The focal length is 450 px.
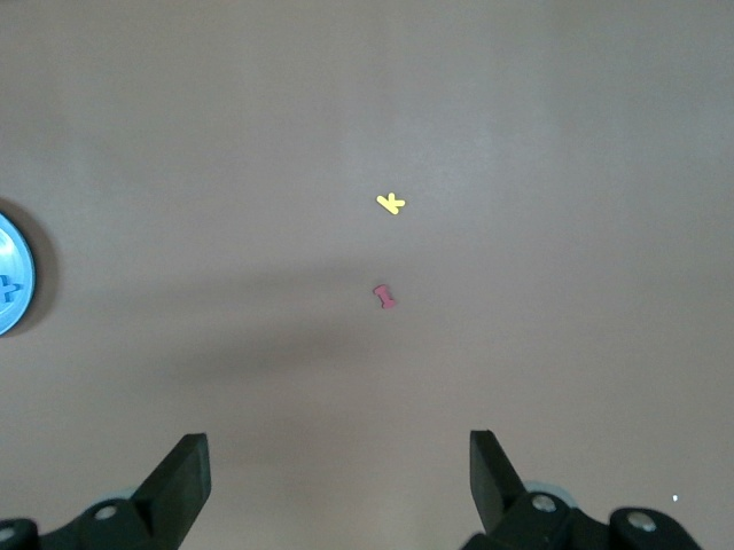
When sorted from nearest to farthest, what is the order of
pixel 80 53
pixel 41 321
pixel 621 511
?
pixel 621 511 → pixel 80 53 → pixel 41 321

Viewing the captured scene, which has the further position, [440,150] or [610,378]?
[610,378]

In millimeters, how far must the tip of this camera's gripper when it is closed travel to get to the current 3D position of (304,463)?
530

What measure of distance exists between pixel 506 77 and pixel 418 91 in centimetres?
11.6

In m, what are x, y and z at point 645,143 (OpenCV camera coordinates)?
(0.365, -0.176, 0.582)

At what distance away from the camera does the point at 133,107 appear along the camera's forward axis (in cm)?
57.5

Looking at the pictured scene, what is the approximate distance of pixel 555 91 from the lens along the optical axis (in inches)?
22.54

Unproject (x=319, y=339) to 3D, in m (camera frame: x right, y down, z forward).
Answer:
(-0.070, 0.087, 0.618)

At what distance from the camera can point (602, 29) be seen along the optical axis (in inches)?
22.13

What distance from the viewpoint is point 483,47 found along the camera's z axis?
56.5 cm

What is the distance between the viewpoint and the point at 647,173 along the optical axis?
0.587 metres

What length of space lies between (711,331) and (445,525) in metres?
0.472

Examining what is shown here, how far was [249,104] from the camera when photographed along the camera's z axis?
1.885ft

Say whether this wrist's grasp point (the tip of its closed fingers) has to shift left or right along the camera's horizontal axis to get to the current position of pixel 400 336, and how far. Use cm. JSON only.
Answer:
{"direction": "right", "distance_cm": 5.4}

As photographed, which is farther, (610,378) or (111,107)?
(610,378)

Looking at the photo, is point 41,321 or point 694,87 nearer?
point 694,87

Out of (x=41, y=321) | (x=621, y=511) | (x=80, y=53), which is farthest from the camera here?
(x=41, y=321)

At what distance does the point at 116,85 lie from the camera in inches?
22.48

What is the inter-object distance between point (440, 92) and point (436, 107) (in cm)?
1.9

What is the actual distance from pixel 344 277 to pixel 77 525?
511 mm

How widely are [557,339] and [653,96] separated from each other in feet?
1.127

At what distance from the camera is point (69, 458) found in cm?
64.1

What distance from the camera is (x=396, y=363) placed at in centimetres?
62.2

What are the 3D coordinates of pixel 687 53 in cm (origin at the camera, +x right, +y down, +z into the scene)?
(40.9, -28.8, 56.6)

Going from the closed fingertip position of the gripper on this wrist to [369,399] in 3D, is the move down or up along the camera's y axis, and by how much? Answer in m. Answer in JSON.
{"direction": "down", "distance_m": 0.114}

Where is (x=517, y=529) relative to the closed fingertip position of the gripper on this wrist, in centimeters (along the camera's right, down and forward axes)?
(4.3, -0.5, -6.8)

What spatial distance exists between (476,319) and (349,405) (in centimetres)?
21.6
